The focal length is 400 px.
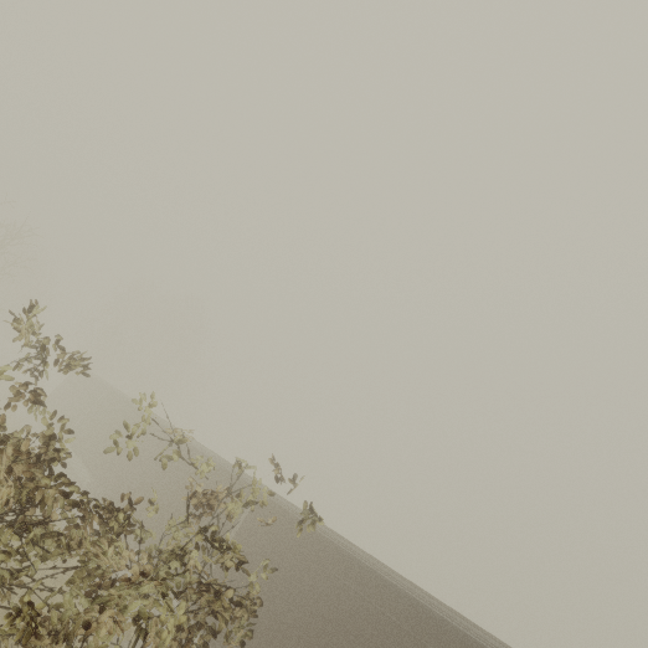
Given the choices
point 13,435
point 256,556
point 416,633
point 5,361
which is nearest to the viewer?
point 13,435

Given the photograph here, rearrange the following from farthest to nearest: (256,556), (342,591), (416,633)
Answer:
(256,556)
(342,591)
(416,633)

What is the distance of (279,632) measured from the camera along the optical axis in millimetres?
10184

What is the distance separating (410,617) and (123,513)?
7325mm

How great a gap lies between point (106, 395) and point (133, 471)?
30.7ft

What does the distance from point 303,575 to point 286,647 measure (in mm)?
1491

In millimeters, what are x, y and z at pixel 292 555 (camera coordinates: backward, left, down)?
(-11351, 875, 6437)

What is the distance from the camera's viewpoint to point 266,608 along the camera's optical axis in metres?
10.8

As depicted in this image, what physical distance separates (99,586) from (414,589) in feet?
26.5

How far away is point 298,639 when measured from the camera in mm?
9788

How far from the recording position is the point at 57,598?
1151cm

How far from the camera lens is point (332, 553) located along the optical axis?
10.8 metres

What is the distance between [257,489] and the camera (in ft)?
18.1

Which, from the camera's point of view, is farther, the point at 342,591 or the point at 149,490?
the point at 149,490

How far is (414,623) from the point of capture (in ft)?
28.6

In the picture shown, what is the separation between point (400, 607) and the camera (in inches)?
357

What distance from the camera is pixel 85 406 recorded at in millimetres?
26559

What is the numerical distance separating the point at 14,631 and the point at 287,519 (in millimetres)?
9520

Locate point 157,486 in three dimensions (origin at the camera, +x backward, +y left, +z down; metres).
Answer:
(-16.79, 6.88, 6.67)

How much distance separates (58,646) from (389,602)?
302 inches

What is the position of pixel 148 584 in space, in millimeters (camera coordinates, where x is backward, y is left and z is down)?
(-3844, 1640, 2428)

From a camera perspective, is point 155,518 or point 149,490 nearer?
point 155,518

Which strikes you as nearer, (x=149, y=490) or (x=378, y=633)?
(x=378, y=633)
